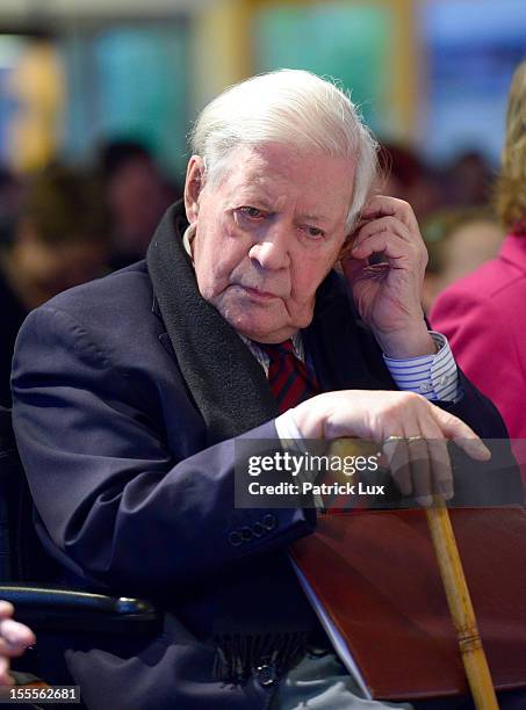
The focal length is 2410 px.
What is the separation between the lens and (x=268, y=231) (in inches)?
196

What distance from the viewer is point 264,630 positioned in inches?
178

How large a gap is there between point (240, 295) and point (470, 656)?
1.01 metres

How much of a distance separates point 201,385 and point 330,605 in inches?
23.4

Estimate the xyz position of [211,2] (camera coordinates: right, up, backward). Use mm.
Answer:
(-459, 3166, -21609)

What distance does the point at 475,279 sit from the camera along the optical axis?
6.46 metres

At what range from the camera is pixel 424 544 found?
4.68 m

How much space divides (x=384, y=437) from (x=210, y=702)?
0.60m

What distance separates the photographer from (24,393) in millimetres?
4856

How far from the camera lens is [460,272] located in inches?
335

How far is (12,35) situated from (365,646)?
14279 mm

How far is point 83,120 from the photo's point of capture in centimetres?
2165

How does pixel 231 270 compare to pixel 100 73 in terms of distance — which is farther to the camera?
pixel 100 73

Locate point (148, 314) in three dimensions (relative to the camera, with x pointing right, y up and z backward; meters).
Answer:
(-0.24, 0.08, -5.03)

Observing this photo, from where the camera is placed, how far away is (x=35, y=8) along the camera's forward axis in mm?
19299

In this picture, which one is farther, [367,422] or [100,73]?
[100,73]

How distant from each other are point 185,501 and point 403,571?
1.62 ft

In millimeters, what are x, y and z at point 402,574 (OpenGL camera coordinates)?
(268, -423, -4628)

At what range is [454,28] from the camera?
65.7 ft

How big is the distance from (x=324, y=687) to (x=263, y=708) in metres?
0.12

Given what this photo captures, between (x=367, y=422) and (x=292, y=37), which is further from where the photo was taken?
(x=292, y=37)
